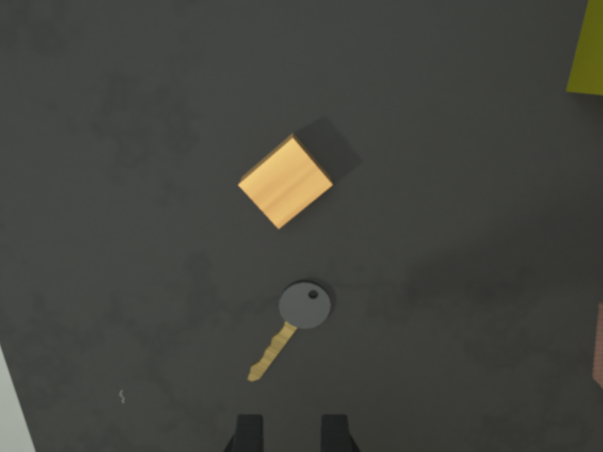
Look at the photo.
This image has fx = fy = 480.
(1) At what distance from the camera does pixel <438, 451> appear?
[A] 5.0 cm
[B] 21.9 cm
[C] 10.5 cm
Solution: B
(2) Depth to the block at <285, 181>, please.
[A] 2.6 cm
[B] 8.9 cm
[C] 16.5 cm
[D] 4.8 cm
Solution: C
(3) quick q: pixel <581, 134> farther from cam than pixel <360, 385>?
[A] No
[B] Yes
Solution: A
